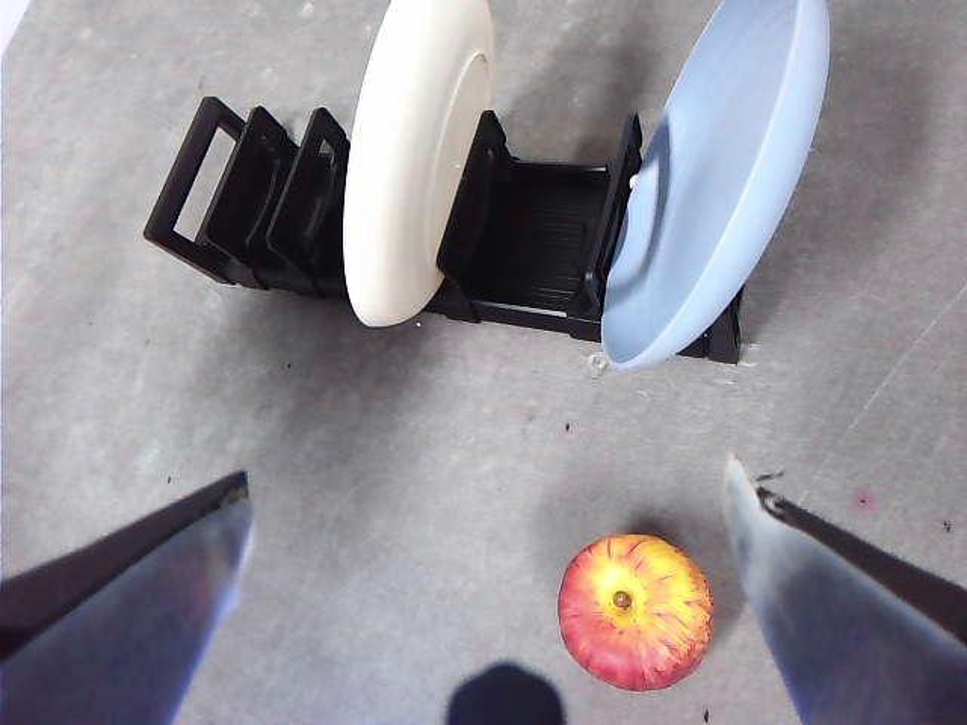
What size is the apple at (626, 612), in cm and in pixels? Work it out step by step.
True size ≈ 6.9 cm
Edge pixels: (559, 612), (712, 612)
Size in the image = 712 − 559 = 153 px
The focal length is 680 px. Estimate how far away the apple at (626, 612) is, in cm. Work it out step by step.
Distance = focal length × true size / size in the image = 680 × 6.9 / 153 = 30.7 cm
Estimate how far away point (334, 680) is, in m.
0.406
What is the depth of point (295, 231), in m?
0.456
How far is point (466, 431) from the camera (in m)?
0.430
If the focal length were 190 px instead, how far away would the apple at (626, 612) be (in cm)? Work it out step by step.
Distance = focal length × true size / size in the image = 190 × 6.9 / 153 = 8.6 cm
